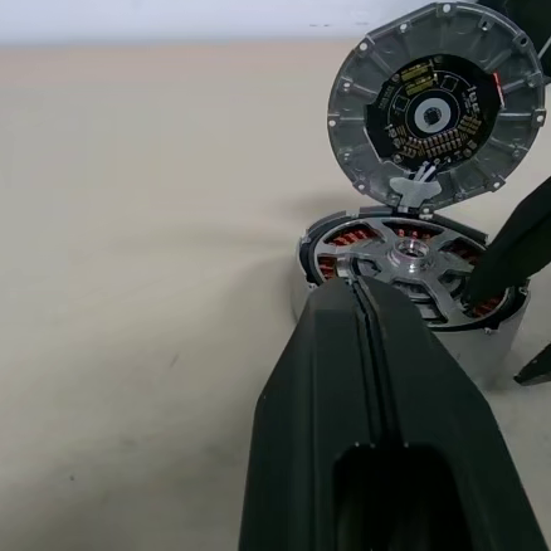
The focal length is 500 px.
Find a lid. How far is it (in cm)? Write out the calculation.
Location: (437, 101)
Opposite edges: (331, 140), (541, 71)
Size in pixels = sqrt((541 - 331)^2 + (140 - 71)^2) = 221 px
True size: about 8.2 cm
Depth = focal length * true size / size in pixels = 500 * 8.2 / 221 = 18.6 cm
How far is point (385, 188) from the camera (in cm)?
21.5
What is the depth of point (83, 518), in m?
0.124
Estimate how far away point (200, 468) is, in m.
0.140
